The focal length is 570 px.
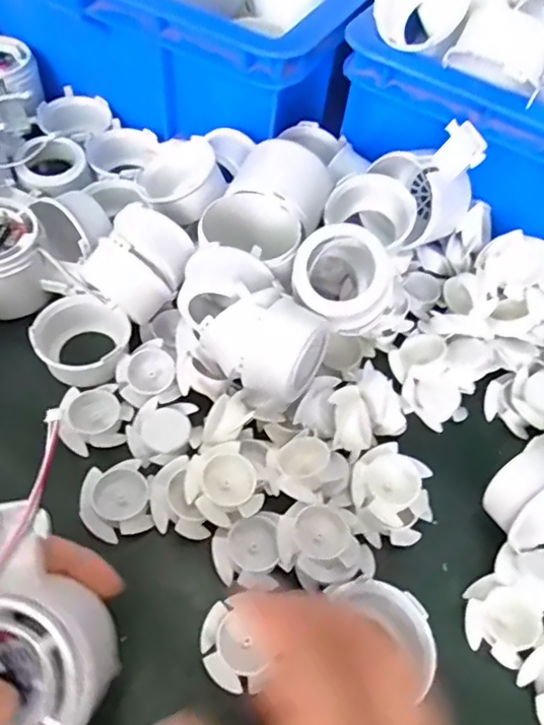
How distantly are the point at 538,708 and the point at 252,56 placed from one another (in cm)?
37.5

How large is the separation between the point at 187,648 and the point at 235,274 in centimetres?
18.2

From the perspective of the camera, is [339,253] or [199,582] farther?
[339,253]

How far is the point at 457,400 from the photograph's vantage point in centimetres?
34.4

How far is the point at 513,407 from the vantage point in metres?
0.339

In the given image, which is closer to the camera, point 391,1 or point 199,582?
point 199,582

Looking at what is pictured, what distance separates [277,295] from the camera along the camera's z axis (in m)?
0.293

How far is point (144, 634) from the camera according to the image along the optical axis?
26.8cm

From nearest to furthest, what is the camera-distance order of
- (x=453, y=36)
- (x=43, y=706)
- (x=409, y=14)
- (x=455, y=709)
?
(x=43, y=706)
(x=455, y=709)
(x=453, y=36)
(x=409, y=14)

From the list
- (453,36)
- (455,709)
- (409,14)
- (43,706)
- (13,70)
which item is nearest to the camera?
(43,706)

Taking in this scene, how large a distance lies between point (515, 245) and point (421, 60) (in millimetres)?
124

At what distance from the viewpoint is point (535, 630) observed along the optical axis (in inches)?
10.76

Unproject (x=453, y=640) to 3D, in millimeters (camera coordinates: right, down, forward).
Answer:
(89, 136, 279)

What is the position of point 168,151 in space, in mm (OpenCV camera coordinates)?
(-69, -141, 380)

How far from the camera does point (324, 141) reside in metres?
0.402

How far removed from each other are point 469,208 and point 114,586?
0.998 feet

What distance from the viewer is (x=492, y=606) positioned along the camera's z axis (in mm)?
278

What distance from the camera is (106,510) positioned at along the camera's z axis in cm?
29.1

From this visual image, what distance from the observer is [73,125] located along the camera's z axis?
0.454 m

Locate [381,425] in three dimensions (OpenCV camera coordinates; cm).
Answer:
(6.2, 3.6, 32.0)

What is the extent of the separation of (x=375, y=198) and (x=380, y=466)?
0.177 metres

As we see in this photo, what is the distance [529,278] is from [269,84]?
0.199m

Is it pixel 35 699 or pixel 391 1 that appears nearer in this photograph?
pixel 35 699
